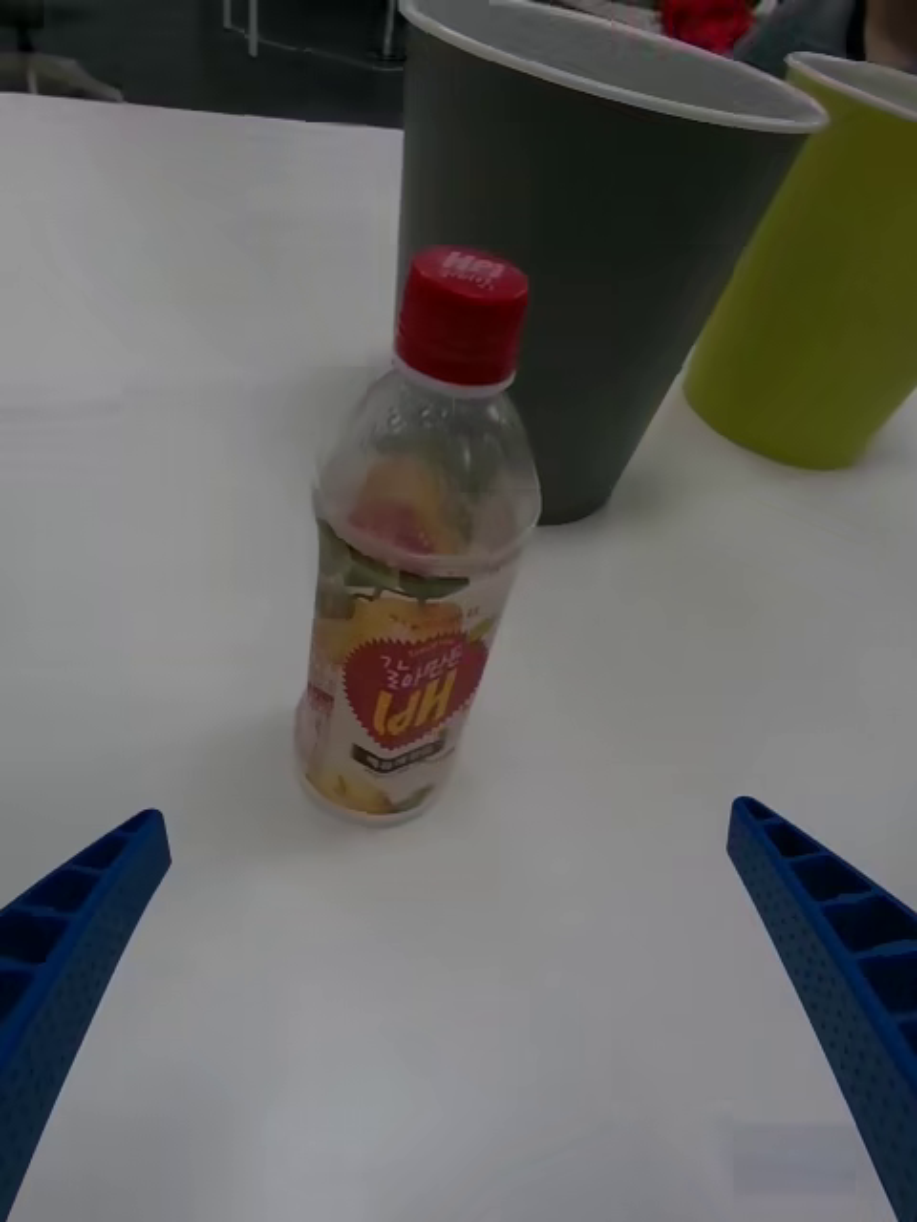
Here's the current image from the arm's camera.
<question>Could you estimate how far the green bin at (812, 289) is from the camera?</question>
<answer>approx. 49.3 cm</answer>
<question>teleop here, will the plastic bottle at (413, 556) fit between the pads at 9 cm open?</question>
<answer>yes</answer>
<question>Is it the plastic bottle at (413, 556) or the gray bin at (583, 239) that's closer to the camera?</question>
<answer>the plastic bottle</answer>
